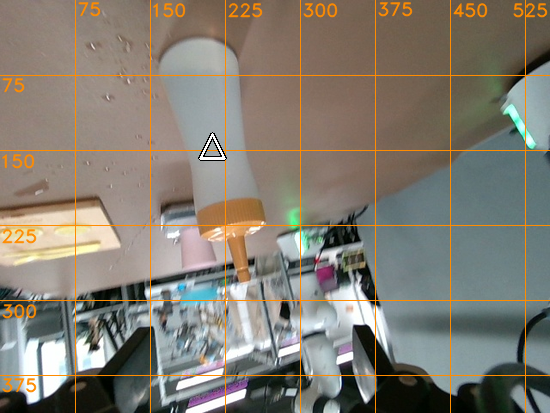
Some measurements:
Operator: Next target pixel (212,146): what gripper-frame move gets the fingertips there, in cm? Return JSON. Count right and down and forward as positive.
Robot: {"right_cm": -4.0, "down_cm": -9.6, "forward_cm": 11.6}
